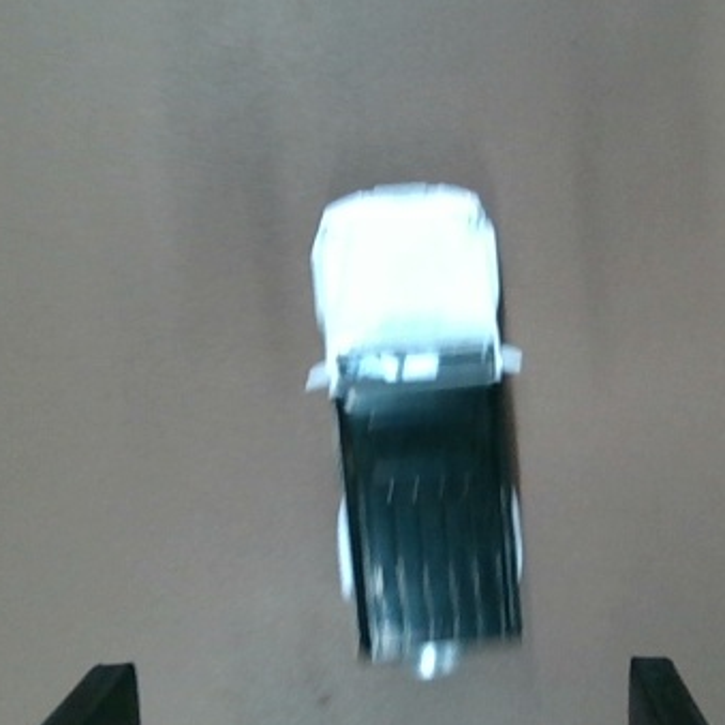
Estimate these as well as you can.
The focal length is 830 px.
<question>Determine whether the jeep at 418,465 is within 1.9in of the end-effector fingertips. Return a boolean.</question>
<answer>false</answer>
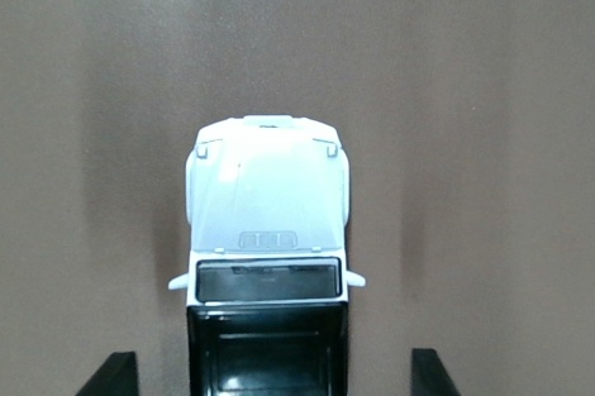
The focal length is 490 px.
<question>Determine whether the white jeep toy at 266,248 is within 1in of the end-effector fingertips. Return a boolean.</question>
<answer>false</answer>
